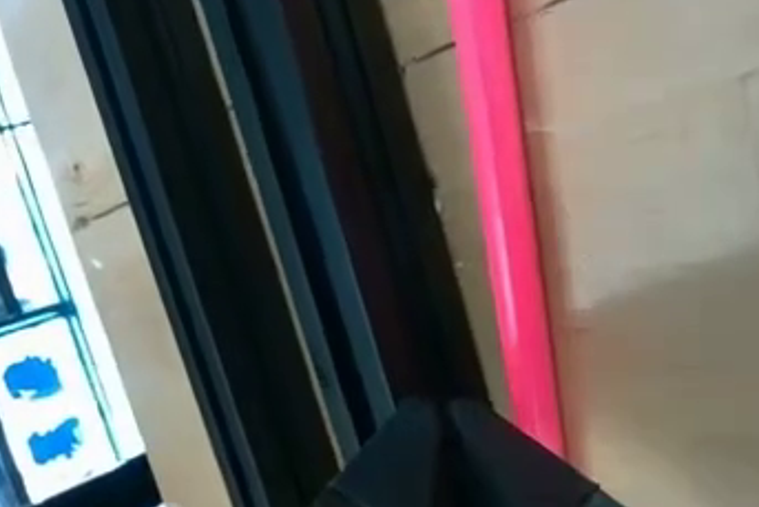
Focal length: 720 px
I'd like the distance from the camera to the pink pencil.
The depth is 9.4 cm.
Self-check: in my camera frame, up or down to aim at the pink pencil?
It's up.
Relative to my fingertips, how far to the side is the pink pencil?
Approximately 0.5 cm right.
